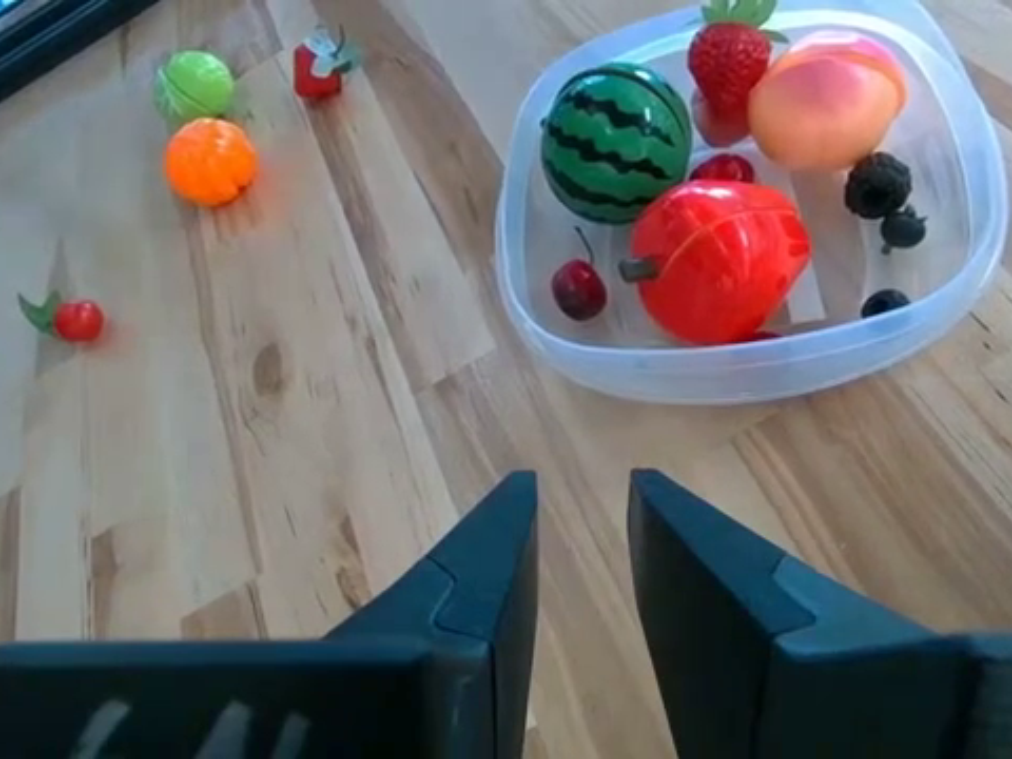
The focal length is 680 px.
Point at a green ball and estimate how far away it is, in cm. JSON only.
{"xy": [192, 83], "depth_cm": 45.9}
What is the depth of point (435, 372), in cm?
31.1
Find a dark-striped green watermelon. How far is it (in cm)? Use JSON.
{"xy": [616, 140], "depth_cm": 27.2}
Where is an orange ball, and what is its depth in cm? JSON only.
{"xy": [211, 161], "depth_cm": 41.3}
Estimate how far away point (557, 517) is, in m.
0.262
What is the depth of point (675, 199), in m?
0.255
